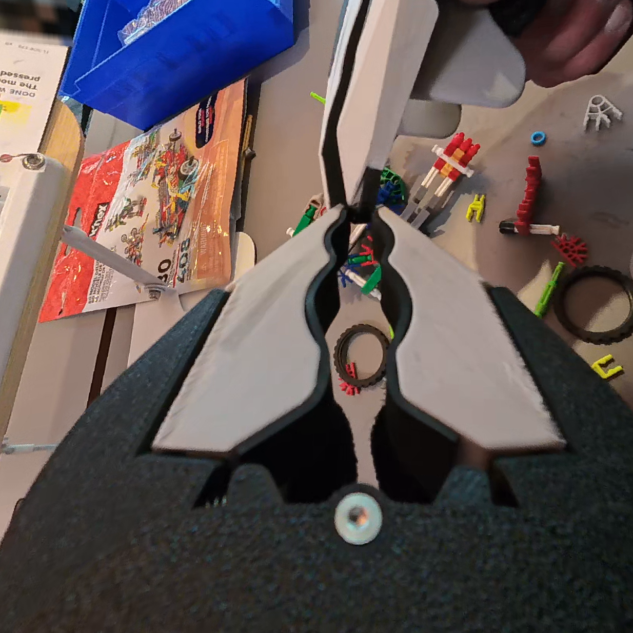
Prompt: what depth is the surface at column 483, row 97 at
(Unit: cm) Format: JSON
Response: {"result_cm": 12.4}

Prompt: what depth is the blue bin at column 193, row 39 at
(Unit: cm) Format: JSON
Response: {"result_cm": 41.9}

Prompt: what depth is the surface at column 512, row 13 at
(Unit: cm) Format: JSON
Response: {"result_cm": 11.4}

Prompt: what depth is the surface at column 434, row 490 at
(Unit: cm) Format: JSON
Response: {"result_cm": 7.6}

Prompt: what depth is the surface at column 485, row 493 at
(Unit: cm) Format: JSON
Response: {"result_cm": 5.9}

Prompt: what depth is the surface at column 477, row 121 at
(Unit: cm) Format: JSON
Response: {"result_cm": 28.7}

